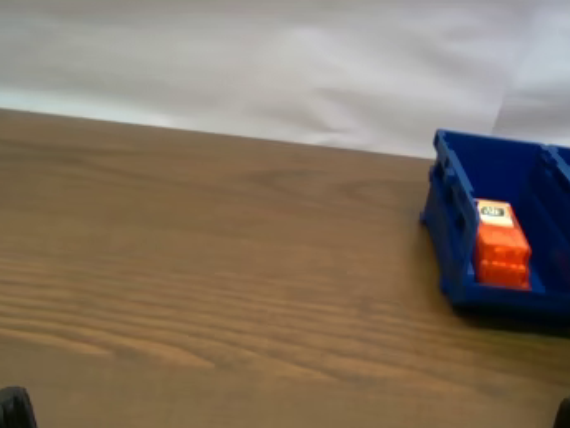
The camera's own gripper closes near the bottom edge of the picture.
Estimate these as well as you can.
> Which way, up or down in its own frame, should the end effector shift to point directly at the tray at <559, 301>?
Move the gripper down.
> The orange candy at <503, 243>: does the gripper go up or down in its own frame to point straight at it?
Go down.
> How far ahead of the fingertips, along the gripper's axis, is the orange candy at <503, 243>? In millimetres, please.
Looks like 287 millimetres.
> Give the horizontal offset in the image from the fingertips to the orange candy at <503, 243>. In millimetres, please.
Roughly 144 millimetres to the right.
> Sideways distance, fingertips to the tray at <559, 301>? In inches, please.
It comes to 6.9 inches to the right.
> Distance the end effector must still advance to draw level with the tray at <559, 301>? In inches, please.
Around 9.7 inches to go.
